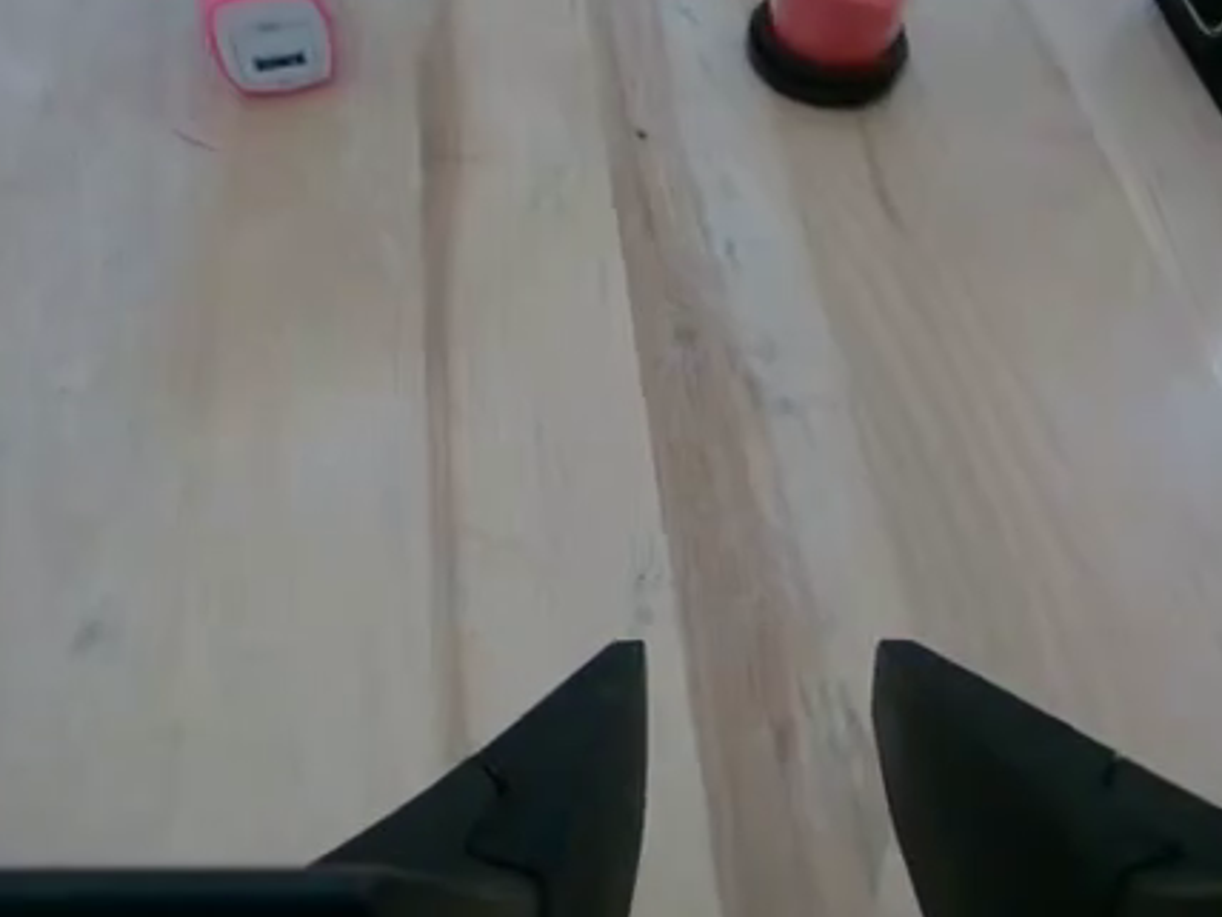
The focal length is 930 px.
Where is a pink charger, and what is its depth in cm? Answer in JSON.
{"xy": [258, 55], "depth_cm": 22.6}
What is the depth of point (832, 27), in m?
0.240
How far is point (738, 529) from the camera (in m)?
0.192
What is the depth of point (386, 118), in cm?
23.5
